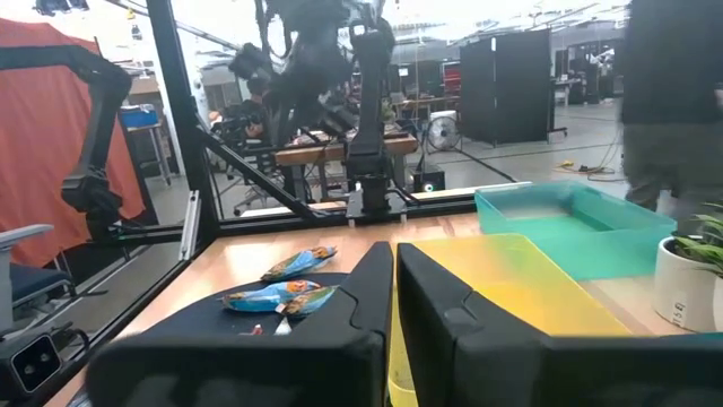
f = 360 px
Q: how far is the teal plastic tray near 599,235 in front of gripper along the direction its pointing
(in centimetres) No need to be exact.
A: 31 centimetres
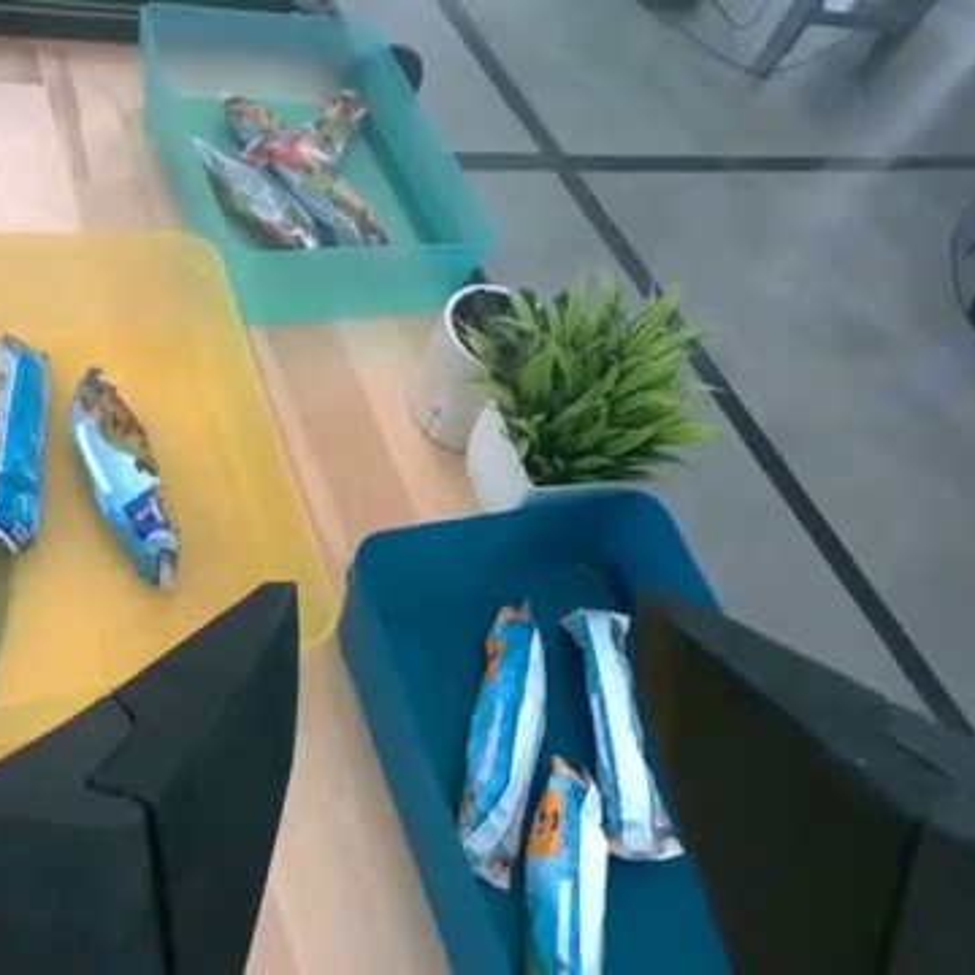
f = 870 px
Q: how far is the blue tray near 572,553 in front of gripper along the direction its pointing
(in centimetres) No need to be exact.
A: 36 centimetres
